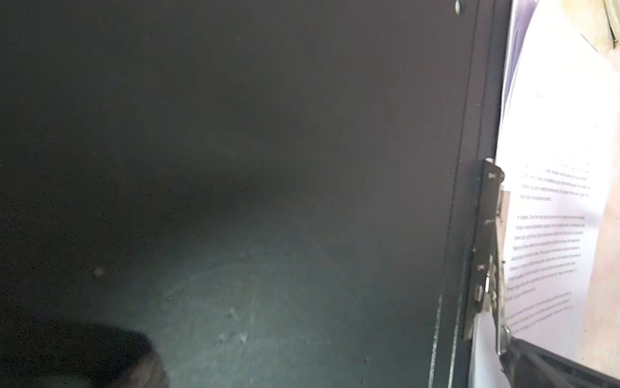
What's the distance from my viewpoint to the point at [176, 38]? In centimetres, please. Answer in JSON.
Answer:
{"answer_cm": 9.0}
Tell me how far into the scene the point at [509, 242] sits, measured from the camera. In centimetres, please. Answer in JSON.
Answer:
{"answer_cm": 21.9}
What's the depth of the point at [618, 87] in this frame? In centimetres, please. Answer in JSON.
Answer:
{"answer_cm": 35.2}
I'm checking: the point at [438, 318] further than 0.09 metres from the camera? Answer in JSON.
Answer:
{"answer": true}
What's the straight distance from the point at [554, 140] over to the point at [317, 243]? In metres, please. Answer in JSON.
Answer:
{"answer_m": 0.216}
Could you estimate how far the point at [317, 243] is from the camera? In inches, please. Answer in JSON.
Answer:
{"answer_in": 5.0}
